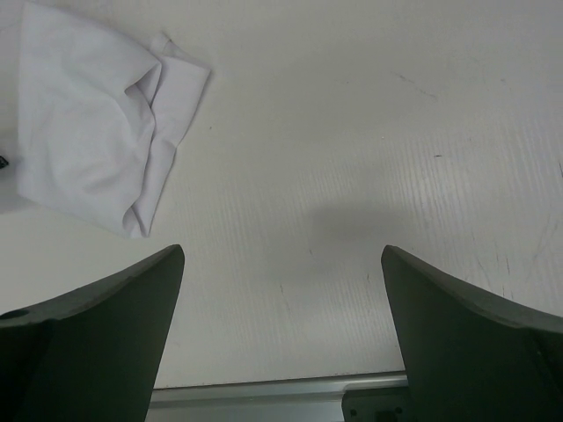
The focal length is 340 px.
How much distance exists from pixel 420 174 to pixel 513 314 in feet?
0.771

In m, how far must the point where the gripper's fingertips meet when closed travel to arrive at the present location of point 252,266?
0.194

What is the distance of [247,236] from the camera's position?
33.8 cm

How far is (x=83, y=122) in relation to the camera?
1.252 feet

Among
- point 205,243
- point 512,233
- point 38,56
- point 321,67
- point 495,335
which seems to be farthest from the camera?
point 38,56

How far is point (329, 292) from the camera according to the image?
32.1cm

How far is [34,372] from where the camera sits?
0.206ft

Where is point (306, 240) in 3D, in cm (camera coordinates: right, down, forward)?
(2.3, 2.3, 32.3)

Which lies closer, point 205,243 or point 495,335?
point 495,335

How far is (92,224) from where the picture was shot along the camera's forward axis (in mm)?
386

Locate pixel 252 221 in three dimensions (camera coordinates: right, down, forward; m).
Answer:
(-0.029, 0.005, 0.336)

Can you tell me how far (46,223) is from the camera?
40.4cm

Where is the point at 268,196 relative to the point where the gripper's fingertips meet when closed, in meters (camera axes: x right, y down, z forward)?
(-0.012, -0.036, 0.181)

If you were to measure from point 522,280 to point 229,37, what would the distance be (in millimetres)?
343

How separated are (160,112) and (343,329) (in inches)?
11.20

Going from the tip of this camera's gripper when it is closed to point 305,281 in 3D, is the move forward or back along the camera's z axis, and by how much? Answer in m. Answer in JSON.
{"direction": "forward", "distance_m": 0.177}

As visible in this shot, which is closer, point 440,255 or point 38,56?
point 440,255

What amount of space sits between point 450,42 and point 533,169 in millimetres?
124

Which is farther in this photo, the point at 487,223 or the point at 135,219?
the point at 135,219

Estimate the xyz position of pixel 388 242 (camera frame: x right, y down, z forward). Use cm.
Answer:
(9.4, 2.4, 30.5)

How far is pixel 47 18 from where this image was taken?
1.240 feet

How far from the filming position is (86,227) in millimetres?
389

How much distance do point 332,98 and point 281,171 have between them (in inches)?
3.18

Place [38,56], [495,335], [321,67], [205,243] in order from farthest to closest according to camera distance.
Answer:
[38,56]
[205,243]
[321,67]
[495,335]

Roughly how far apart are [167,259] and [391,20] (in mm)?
285

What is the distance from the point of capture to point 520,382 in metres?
0.064

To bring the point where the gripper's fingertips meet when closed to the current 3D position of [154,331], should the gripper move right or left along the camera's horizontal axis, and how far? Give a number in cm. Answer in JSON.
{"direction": "left", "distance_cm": 4.3}
